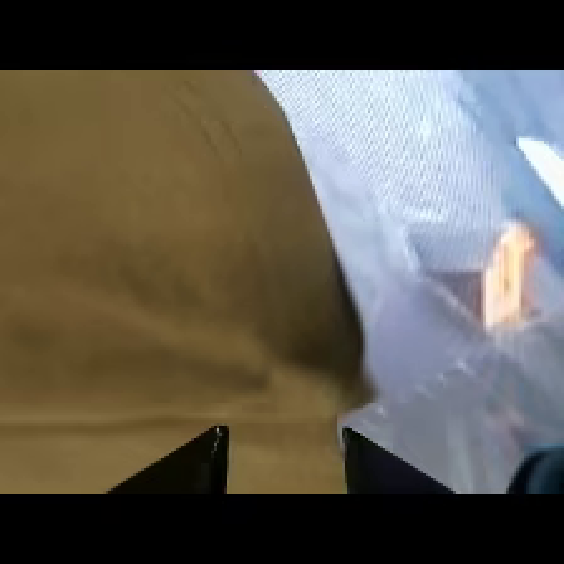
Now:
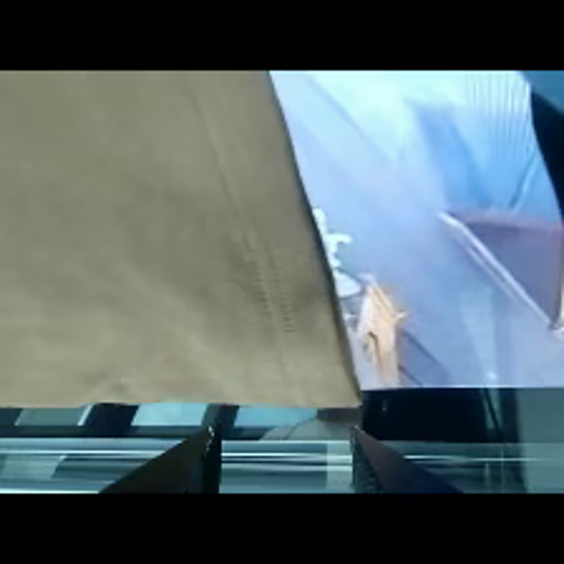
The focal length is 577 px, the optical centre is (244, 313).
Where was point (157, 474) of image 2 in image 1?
on the gripper
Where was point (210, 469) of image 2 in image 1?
on the gripper
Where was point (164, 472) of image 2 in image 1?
on the gripper
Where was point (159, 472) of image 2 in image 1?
on the gripper
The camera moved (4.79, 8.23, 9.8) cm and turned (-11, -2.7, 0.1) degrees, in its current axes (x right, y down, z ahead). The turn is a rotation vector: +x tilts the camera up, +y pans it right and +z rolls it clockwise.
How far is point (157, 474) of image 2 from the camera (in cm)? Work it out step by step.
Same point in image 1: it moves with the camera, so can't triangulate
Estimated depth ≈ 14.7 cm
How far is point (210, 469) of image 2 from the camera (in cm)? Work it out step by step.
Same point in image 1: it moves with the camera, so can't triangulate
Estimated depth ≈ 18.1 cm
